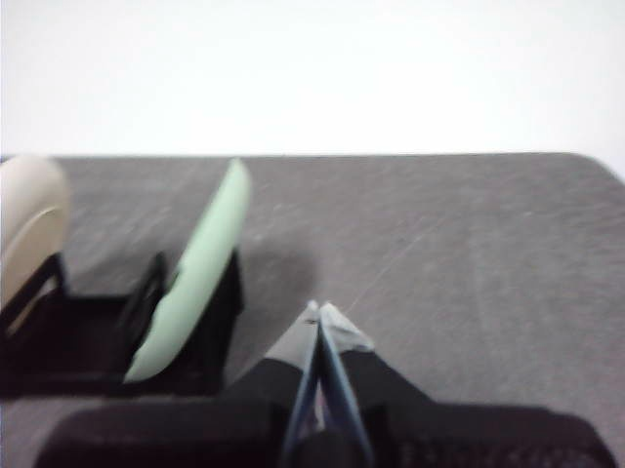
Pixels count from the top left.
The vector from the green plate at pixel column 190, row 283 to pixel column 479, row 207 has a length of 479 mm.
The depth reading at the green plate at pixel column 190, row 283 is 284 mm.
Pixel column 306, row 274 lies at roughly 515 mm from the camera.
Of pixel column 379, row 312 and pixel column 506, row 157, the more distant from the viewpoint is pixel column 506, row 157.
